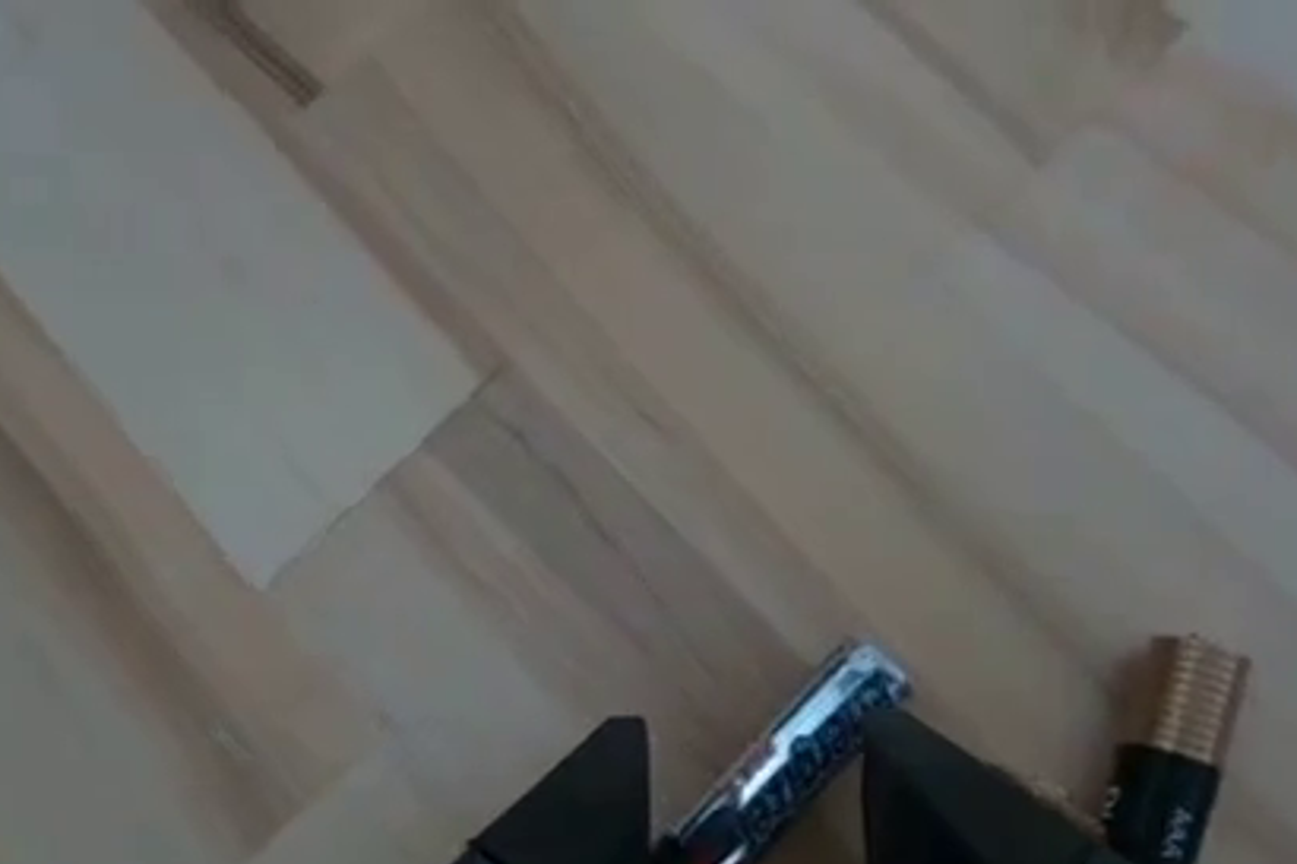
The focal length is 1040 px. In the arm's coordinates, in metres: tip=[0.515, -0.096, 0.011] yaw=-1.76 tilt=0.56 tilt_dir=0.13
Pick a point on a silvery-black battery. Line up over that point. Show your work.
Silvery-black battery: pixel (786, 770)
Where the gripper would land: (745, 751)
Error right in the image ~ 0.004 m
Error up in the image ~ -0.001 m
Image right, in the arm's axes = (cos(yaw), sin(yaw)) = (cos(-1.76), sin(-1.76)) = (-0.188, -0.982)
Image up, in the arm's axes = (-sin(yaw), cos(yaw)) = (0.982, -0.188)
Move = error right * image right + error up * image up = 0.004 * (-0.188, -0.982) + (-0.001) * (0.982, -0.188) = (-0.002, -0.004) m
Target = tip + move = (0.515, -0.096) + (-0.002, -0.004) = (0.513, -0.100) m
Length of the move = sqrt((-0.002)**2 + (-0.004)**2) = 0.004 m
Lined up before the move (within 0.02 m)? 0.004 < 0.02, so yes
